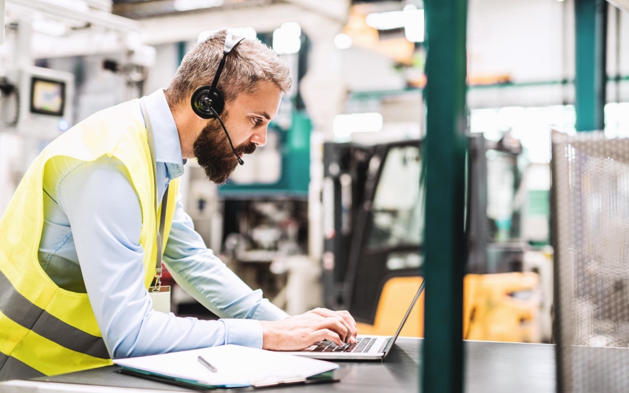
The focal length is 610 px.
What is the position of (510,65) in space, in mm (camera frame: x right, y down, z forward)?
(3397, -2271, 10536)

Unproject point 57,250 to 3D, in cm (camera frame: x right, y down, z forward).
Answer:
(-61, 13, 143)

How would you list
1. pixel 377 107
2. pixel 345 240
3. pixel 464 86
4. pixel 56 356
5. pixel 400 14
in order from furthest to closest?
pixel 377 107, pixel 400 14, pixel 345 240, pixel 56 356, pixel 464 86

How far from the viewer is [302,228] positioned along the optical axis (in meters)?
8.15

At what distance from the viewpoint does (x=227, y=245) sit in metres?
8.00

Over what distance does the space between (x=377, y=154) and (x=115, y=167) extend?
15.1ft

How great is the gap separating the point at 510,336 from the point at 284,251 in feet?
11.0

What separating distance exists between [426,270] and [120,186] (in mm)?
727

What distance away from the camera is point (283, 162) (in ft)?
25.9

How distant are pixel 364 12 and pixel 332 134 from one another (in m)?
2.92

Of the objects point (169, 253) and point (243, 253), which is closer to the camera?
point (169, 253)

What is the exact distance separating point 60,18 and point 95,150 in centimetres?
288

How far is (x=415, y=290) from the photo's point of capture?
489 cm

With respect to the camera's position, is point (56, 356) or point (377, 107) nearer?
point (56, 356)

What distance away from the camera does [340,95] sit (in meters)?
7.78

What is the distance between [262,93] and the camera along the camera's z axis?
166 centimetres

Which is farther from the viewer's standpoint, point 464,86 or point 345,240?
point 345,240

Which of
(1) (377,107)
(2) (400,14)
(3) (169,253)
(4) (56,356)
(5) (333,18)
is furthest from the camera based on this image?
(1) (377,107)

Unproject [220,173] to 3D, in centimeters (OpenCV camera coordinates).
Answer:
(-28, -7, 178)

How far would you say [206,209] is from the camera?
8297mm

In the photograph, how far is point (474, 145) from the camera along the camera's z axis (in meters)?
5.63

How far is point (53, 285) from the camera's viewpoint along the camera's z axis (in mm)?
1381

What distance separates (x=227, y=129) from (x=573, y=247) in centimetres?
104
